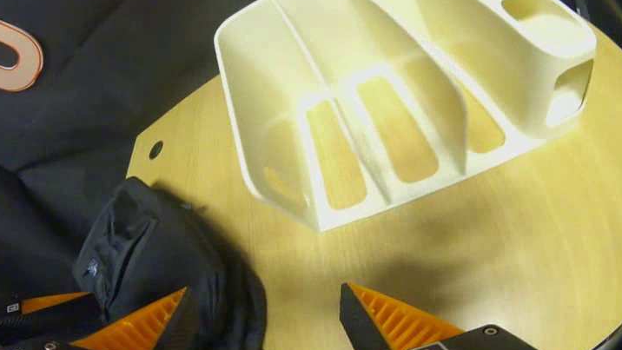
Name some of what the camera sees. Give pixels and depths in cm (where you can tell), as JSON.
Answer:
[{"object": "bookshelf", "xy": [393, 78], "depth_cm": 34.5}, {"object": "schoolbag", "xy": [159, 252]}]

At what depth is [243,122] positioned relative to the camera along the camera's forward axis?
0.240 meters

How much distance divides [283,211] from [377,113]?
0.188 metres

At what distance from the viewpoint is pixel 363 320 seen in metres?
0.111

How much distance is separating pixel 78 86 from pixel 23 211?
434 millimetres

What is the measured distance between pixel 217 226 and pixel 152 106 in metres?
0.480

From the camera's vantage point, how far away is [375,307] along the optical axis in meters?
0.118

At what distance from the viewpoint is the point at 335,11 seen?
28.4cm

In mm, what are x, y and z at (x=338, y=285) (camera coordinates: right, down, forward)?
(31, 122, 256)

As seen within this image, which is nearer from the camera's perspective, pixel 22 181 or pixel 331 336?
pixel 331 336

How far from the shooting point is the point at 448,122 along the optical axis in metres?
0.277

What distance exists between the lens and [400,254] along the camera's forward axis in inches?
9.48

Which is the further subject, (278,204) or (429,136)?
(429,136)

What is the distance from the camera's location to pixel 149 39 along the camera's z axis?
0.442 m

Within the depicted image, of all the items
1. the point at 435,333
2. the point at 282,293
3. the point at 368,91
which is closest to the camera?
the point at 435,333

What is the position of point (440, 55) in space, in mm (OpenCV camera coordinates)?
(188, -184, 322)

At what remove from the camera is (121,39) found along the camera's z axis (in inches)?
16.18

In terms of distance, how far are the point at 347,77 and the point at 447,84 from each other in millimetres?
145
